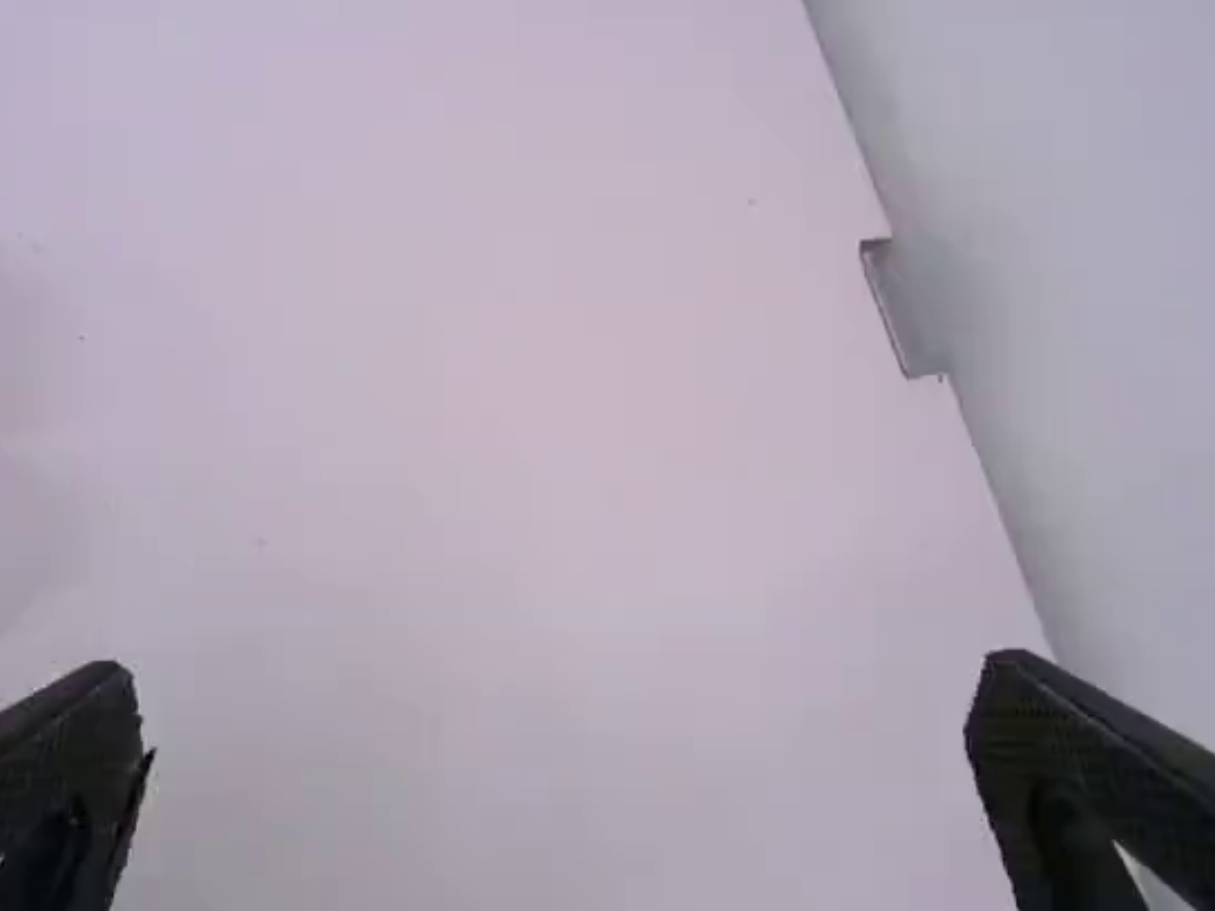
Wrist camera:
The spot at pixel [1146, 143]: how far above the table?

It's 99 mm up.

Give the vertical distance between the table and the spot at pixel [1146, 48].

Its height is 112 mm.

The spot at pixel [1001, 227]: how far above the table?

It's 36 mm up.

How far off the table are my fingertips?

The drop is 140 mm.

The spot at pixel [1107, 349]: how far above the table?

Its height is 57 mm.

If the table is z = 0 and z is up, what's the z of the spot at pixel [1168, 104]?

Its height is 111 mm.

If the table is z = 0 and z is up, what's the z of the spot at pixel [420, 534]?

It's 0 mm up.

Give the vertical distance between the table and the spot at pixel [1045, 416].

Its height is 24 mm.

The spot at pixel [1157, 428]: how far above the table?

It's 63 mm up.

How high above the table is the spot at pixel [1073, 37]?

It's 92 mm up.

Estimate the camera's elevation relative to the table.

It's 226 mm up.

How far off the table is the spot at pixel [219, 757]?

It's 0 mm up.

